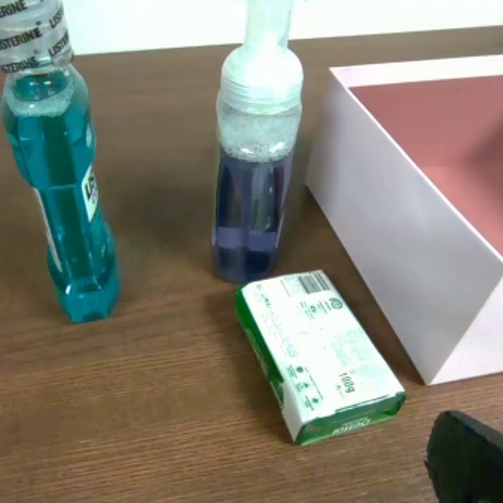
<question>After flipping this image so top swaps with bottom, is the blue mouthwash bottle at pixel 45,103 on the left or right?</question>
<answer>left</answer>
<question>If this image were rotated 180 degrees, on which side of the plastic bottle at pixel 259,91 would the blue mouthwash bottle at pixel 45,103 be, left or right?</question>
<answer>right</answer>
